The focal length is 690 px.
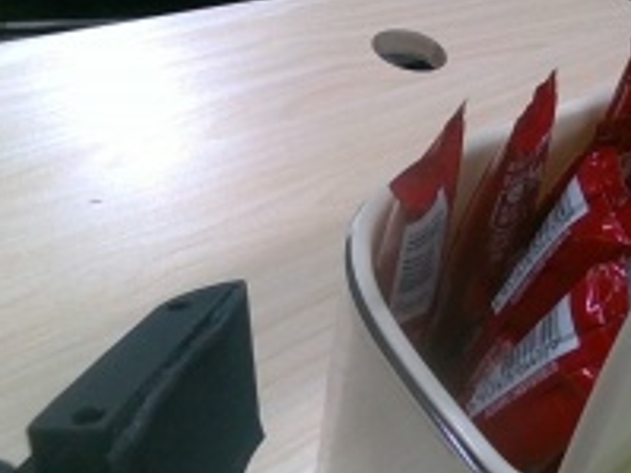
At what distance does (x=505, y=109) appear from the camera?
16.47 inches

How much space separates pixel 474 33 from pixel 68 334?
1.110ft

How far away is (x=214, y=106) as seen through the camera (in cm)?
38.3

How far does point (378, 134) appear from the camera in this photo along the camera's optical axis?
0.383 m

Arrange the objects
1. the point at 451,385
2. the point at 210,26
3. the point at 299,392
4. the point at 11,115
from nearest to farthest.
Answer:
the point at 451,385 → the point at 299,392 → the point at 11,115 → the point at 210,26

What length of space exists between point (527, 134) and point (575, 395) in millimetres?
51

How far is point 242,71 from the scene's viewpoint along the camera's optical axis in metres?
0.410

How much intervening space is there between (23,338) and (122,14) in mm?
806

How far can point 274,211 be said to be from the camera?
13.10 inches

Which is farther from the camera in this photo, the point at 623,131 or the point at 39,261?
the point at 39,261

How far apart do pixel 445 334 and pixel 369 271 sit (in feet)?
0.140

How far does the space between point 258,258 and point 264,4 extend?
22.3 cm

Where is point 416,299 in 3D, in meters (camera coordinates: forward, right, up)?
(0.138, 0.021, -0.013)

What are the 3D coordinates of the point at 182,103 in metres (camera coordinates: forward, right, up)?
(0.382, -0.067, 0.069)

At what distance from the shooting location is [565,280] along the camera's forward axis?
0.128m

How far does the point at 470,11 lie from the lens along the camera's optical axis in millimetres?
502

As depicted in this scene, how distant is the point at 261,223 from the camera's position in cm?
32.5

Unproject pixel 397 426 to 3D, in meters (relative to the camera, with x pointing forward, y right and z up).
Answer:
(0.122, 0.015, -0.034)

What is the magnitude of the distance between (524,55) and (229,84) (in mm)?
207

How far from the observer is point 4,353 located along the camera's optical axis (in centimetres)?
26.6

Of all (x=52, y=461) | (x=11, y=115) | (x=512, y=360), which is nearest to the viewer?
(x=52, y=461)

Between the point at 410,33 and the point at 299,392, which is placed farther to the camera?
the point at 410,33

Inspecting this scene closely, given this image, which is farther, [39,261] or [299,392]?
[39,261]
